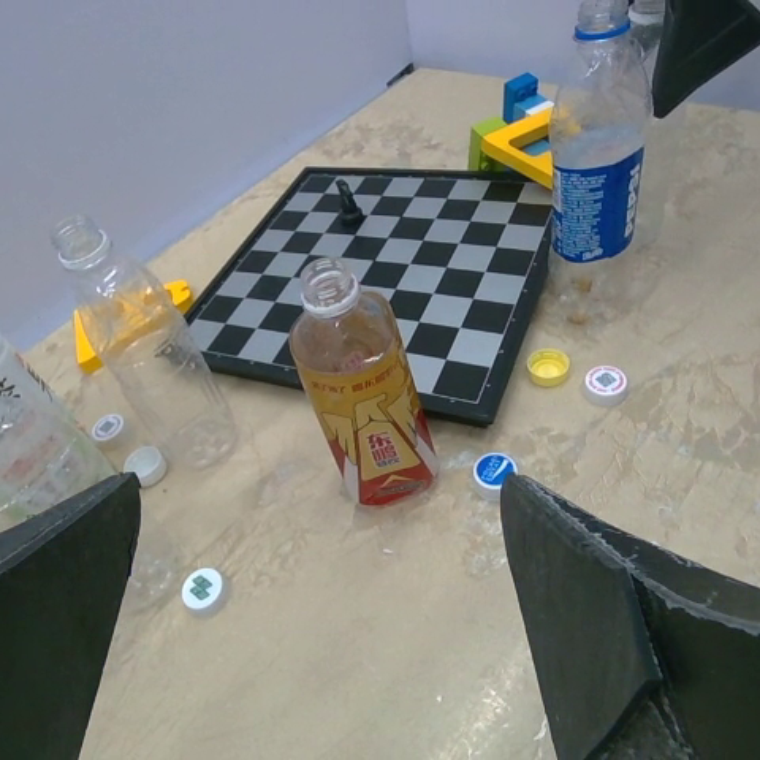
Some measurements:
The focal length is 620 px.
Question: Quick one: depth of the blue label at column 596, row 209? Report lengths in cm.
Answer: 42.0 centimetres.

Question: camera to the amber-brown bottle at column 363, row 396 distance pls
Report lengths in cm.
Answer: 34.2 centimetres.

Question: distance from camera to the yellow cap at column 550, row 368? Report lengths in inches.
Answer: 18.7 inches.

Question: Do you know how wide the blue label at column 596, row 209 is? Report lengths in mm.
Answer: 56 millimetres.

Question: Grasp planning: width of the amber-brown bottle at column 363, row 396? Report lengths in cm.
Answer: 6.0 centimetres.

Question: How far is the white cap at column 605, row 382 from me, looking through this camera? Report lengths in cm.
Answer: 44.5 centimetres.

